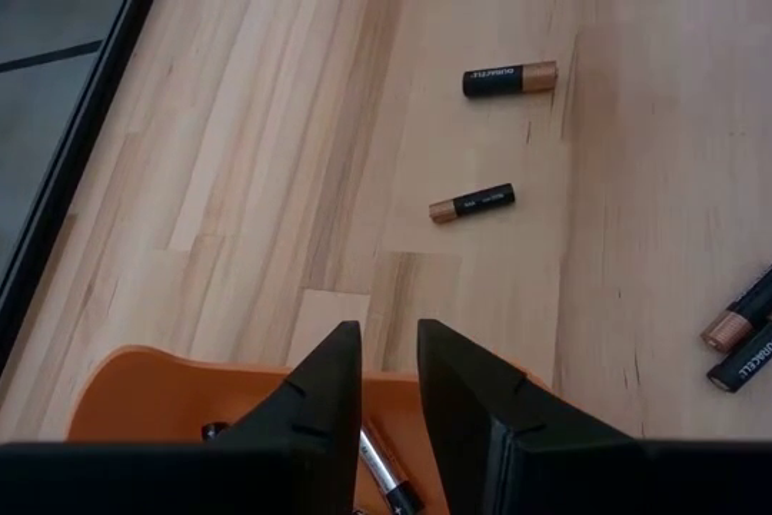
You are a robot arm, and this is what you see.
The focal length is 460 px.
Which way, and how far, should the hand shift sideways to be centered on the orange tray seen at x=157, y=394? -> 9.9 cm left.
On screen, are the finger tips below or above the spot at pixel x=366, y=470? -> Above.
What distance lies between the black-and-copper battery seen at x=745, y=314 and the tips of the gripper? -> 15.9 cm.
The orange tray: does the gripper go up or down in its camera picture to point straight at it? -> Down.
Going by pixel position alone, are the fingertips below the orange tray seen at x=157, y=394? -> No.
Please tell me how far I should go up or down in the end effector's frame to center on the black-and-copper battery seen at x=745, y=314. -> 2.3 cm down.
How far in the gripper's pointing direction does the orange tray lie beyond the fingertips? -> 9.1 cm.
